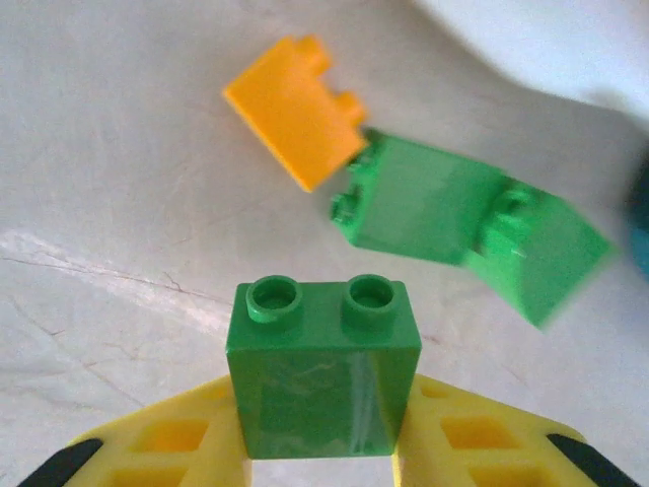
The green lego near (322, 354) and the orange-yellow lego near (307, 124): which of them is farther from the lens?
orange-yellow lego
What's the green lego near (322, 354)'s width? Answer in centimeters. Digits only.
3.1
